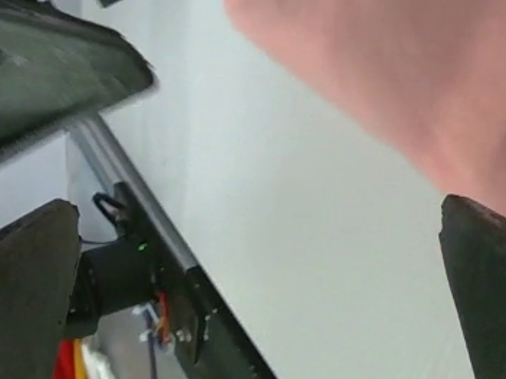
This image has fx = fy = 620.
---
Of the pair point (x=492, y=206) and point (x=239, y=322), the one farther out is point (x=239, y=322).
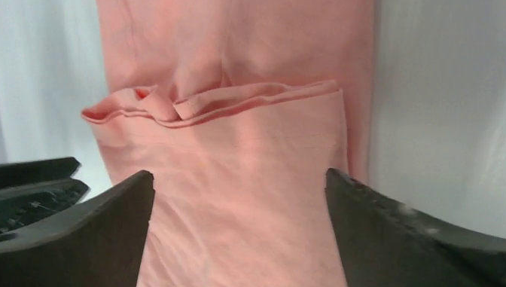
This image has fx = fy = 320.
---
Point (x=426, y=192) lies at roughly 6.1 inches from the camera.
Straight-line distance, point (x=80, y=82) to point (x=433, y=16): 12.6 inches.
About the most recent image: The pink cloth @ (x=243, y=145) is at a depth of 7.4 inches.
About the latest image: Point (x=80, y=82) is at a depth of 13.0 inches.
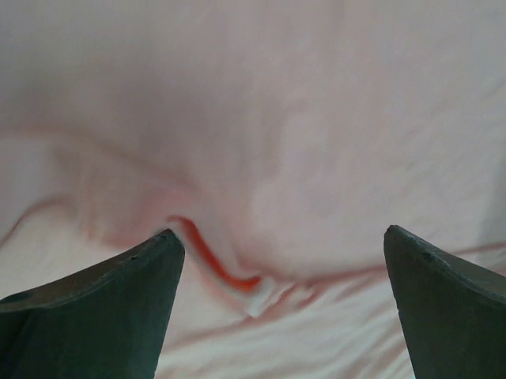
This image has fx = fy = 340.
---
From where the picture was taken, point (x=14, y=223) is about 6.3 inches away.
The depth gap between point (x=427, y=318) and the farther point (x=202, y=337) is 4.5 inches.
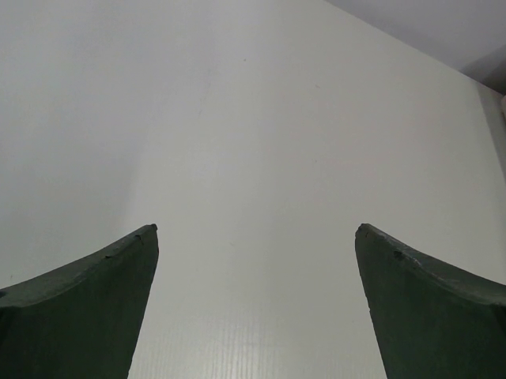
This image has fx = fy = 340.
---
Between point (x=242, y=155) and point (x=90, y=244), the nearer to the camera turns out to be point (x=90, y=244).
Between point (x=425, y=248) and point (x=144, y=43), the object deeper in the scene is point (x=425, y=248).
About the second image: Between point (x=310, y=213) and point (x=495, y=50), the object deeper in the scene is point (x=310, y=213).
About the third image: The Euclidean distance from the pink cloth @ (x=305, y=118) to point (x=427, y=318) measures 5.2 inches.
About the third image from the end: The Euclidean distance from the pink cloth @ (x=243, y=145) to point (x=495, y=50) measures 4.8 inches.
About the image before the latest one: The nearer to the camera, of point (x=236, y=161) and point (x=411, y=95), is point (x=236, y=161).
